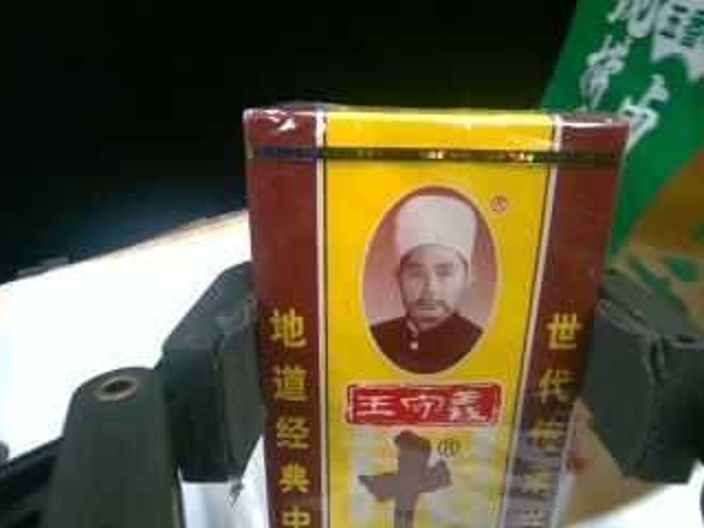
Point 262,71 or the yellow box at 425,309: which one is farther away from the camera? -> point 262,71
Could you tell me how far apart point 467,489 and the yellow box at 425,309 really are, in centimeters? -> around 3.9 centimeters
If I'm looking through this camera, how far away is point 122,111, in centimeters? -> around 102.0 centimeters
